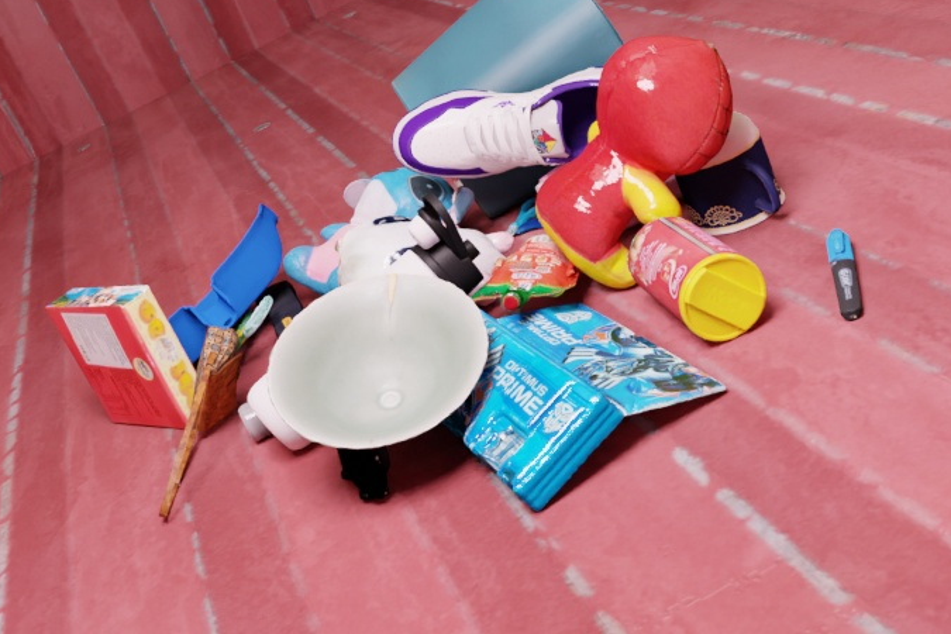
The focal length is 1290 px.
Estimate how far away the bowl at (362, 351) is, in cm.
99.3
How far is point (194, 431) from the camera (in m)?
1.12
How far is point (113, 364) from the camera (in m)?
1.24
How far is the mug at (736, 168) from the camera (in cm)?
112.4
